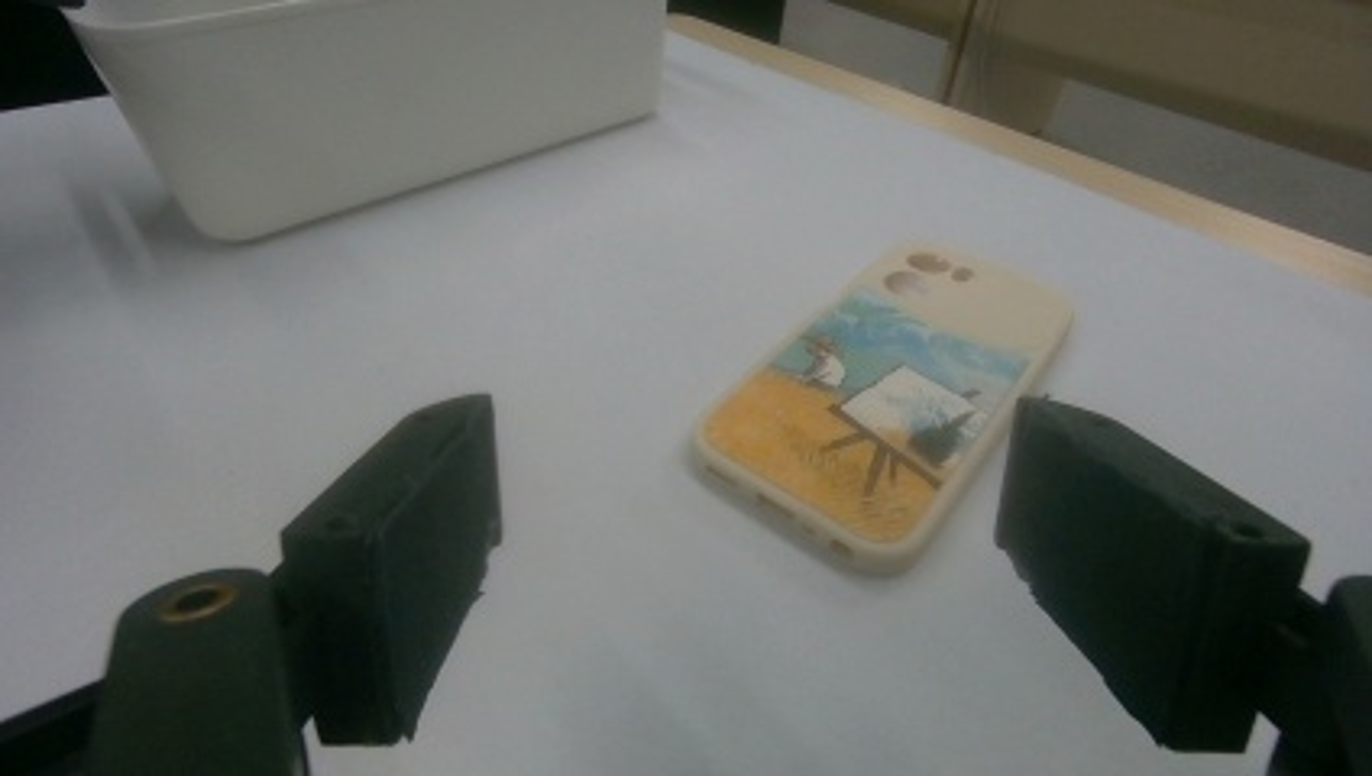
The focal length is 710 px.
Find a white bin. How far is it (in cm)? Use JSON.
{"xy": [305, 105], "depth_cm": 30.0}
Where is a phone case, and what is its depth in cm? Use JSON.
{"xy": [855, 428], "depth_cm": 22.7}
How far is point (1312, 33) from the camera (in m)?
1.222
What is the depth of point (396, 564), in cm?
6.7
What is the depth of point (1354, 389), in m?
0.268
